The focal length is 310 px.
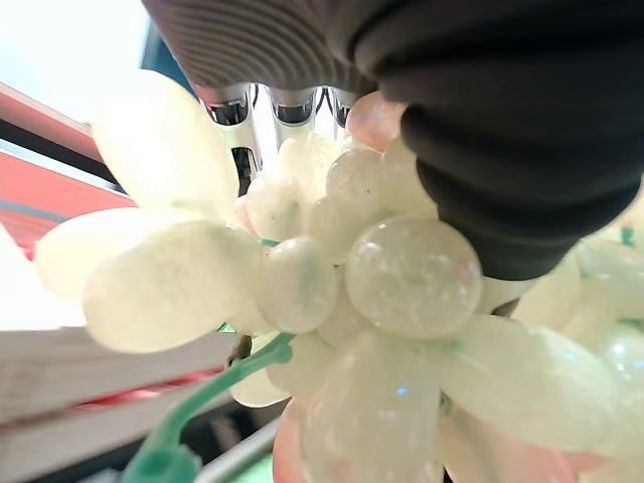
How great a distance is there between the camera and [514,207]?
56 mm

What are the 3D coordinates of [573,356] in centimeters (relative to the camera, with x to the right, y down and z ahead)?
(5.1, 2.0, 6.6)

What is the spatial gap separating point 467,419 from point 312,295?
0.047 metres

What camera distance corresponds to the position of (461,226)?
0.205 ft

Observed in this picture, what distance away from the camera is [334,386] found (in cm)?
7.0

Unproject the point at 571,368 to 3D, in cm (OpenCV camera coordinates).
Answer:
(5.0, 2.2, 6.5)

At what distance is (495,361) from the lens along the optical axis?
0.067m

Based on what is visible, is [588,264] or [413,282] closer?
[413,282]

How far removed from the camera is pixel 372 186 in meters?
0.079

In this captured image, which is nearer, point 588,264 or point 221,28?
point 221,28

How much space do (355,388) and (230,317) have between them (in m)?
0.033

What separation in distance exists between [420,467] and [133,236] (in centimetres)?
7.6

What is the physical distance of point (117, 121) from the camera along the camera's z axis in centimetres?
6.8

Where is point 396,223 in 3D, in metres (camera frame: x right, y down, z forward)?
(0.015, -0.008, 0.068)

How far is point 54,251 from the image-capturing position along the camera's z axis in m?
0.070

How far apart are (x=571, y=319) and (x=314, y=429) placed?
73mm

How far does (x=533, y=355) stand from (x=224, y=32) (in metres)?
0.091

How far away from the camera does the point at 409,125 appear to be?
61 mm

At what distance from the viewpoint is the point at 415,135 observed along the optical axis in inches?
2.38

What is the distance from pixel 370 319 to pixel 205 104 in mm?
84
